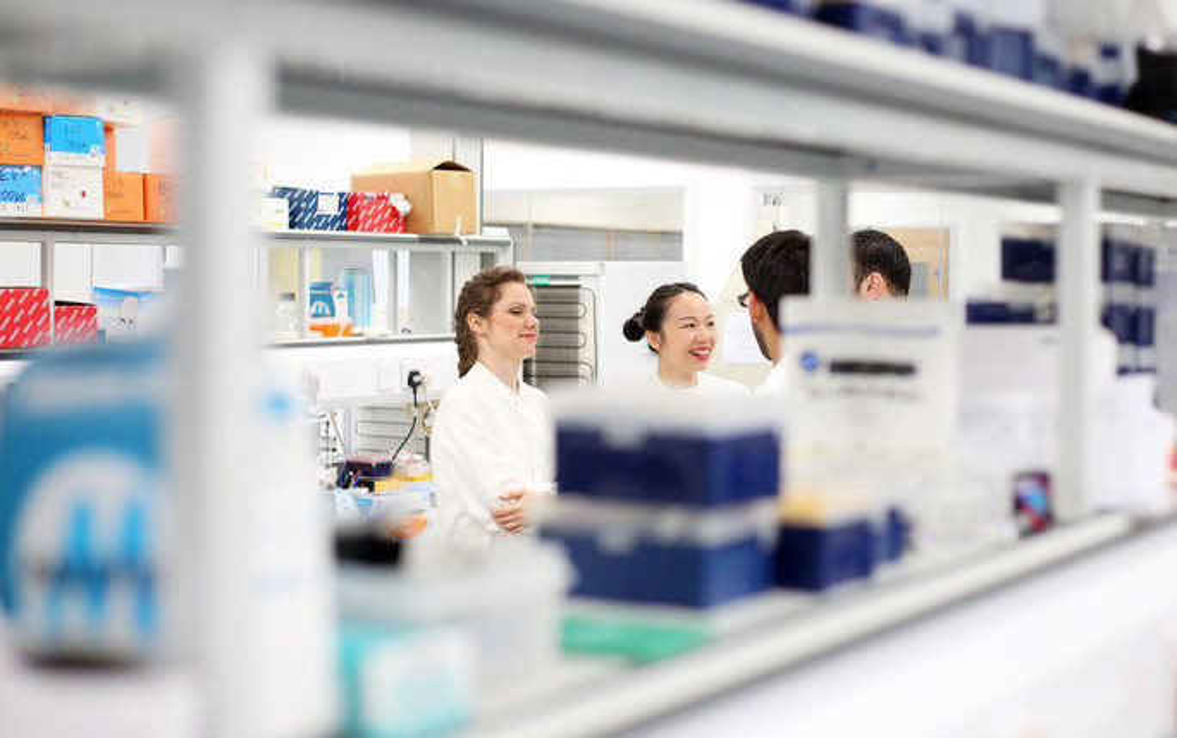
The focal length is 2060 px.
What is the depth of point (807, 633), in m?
1.451
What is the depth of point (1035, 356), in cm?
190.1
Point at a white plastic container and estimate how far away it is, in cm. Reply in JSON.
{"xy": [472, 601], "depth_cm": 131.9}
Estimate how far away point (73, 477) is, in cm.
121.9
